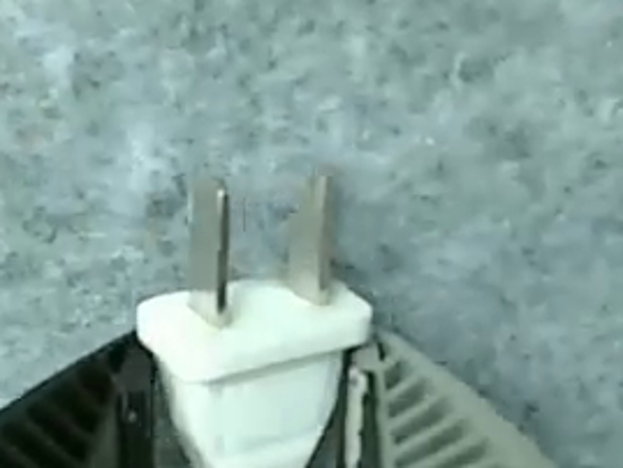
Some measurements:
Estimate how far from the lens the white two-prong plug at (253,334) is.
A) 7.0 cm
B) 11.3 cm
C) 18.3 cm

B)

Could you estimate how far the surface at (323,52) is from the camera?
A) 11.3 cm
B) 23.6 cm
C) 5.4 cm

A)

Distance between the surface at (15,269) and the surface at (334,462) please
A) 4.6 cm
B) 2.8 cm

A)

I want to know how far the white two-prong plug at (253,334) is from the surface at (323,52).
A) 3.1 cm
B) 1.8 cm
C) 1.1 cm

A)

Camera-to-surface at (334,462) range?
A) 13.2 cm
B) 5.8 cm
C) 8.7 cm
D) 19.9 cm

A)

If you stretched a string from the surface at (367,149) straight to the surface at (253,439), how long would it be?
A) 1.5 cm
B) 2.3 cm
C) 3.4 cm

C)

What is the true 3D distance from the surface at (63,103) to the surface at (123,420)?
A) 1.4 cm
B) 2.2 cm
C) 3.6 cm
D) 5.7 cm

C)

